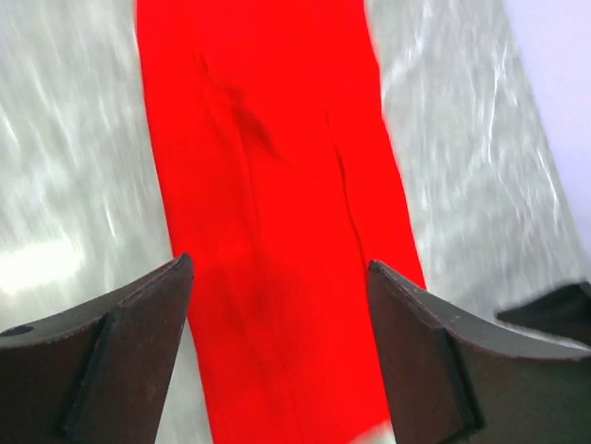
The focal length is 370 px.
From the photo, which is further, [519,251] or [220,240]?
[519,251]

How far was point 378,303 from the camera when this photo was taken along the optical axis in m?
0.134

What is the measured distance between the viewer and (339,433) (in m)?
0.377

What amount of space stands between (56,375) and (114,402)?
0.025 meters

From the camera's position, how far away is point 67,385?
6.9 centimetres

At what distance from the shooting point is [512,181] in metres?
0.585

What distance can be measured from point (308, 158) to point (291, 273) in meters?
0.125

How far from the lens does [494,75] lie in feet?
1.983

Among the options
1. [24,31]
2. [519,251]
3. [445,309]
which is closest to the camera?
[445,309]

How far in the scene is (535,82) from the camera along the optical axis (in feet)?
2.175

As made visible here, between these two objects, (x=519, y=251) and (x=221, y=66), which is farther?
(x=519, y=251)

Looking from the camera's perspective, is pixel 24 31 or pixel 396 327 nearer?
pixel 396 327

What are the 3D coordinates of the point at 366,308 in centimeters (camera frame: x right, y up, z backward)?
(8.0, -9.6, -41.3)

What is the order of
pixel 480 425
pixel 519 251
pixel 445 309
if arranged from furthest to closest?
pixel 519 251 → pixel 445 309 → pixel 480 425

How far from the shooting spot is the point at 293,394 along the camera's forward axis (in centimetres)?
35.8

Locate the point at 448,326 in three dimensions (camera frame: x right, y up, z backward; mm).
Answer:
(34, -23, -81)

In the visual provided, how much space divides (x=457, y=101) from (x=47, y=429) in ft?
1.968

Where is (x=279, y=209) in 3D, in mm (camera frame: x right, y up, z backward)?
(-16, 13, -378)

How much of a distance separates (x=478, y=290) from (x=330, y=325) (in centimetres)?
24.9

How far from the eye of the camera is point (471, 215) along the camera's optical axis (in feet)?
1.718

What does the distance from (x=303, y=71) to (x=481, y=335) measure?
389 millimetres

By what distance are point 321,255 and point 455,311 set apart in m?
0.300

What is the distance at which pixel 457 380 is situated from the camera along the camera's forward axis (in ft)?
0.224
